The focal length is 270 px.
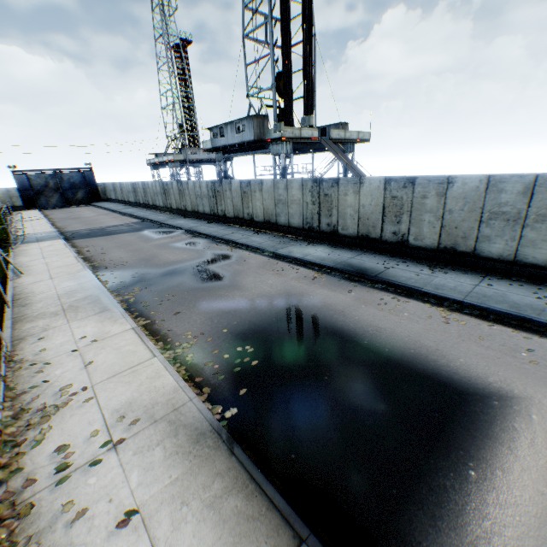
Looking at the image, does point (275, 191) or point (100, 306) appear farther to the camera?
point (275, 191)

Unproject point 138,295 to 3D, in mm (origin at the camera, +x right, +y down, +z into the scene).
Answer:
(-5214, 844, 10594)

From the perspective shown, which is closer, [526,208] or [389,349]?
[389,349]

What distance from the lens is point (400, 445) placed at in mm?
4402

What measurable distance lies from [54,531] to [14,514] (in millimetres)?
732

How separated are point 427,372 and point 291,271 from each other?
6.99m

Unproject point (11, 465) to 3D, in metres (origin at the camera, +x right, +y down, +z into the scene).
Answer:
(-4.01, 2.94, 4.19)

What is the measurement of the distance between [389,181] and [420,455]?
34.6 feet

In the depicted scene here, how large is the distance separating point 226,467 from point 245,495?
1.64 feet

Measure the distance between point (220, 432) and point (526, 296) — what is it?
951 cm

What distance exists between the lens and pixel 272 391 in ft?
18.4

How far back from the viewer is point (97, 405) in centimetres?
530

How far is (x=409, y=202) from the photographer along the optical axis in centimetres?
1145

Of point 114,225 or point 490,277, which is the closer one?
point 490,277

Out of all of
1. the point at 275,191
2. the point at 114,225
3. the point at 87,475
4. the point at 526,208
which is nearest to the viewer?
the point at 87,475

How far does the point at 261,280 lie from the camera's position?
11.2m

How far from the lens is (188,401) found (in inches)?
207

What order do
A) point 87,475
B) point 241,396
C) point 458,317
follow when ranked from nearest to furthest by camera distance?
point 87,475 → point 241,396 → point 458,317

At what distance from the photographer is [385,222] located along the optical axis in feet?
41.0

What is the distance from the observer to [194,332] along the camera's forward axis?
791cm

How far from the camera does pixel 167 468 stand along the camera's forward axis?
13.4 ft

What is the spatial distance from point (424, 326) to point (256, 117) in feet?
69.4

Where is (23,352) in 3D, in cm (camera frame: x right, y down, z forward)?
(-651, 206, 712)
